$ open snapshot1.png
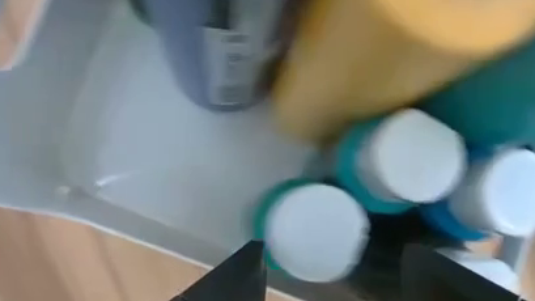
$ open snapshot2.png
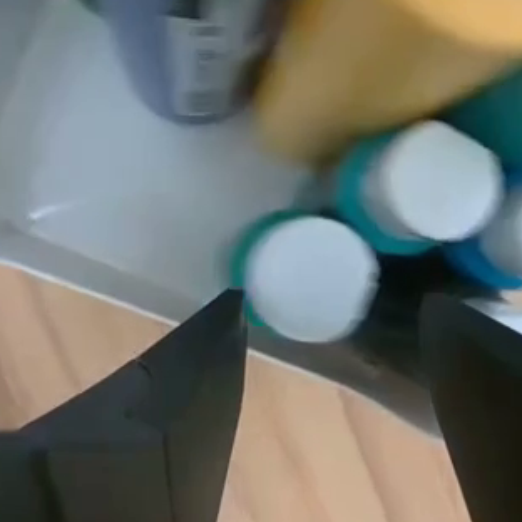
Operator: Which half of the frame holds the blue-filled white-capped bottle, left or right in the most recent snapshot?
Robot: Right.
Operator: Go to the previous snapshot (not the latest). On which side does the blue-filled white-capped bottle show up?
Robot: Right.
